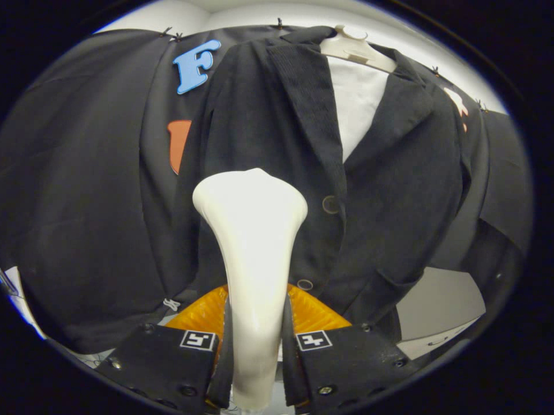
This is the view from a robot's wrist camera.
| depth reading for the white garment steamer located at [252, 253] | 4.4 in |
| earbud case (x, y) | Earbud case not found |
